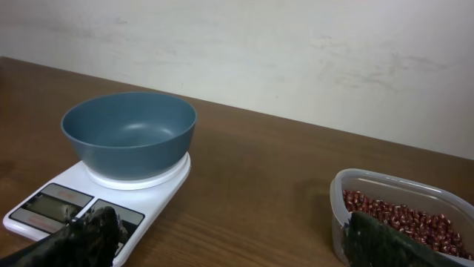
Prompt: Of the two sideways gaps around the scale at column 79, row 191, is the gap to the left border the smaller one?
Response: yes

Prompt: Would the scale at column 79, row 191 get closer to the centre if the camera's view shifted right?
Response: no

